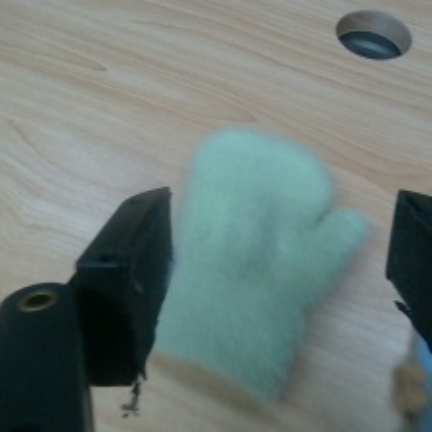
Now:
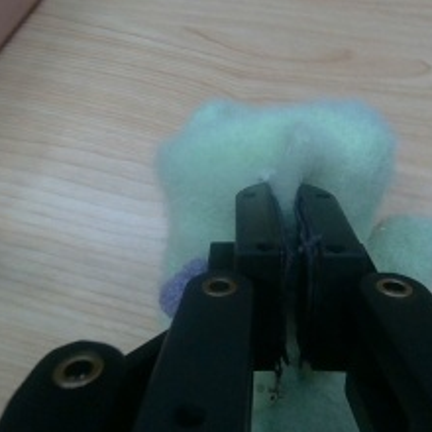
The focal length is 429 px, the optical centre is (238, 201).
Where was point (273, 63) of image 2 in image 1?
[77, 184]
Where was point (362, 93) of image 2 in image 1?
hidden
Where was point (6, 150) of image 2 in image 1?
out of view
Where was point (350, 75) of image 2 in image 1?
hidden
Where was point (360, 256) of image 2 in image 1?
on the gripper
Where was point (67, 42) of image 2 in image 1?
out of view
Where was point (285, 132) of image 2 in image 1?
moved
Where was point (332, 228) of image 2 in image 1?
on the gripper
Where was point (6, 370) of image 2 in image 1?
out of view
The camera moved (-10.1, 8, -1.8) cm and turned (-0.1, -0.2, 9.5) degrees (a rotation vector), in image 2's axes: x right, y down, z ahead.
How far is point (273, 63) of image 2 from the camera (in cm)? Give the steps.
Same point in image 1: (77, 184)
Lens distortion: small
With the camera's turn undone = (77, 184) rotated by (0.1, 0.2, -9.5) degrees = (78, 210)
Disparity in x = 78 - 273 = -195 px
Pixels from centre = 78 - 238 = -160 px
Depth = (focal length × move right - pixels from centre × move ahead) / disparity = (429 × (-10.1) - (-160) × (-1.8)) / (-195) = (-4332.9 - 288) / (-195) = -4620.9 / (-195) = 23.7 cm
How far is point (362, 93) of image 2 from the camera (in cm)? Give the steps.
Same point in image 1: hidden, so can't triangulate
Depth ≈ 21.9 cm
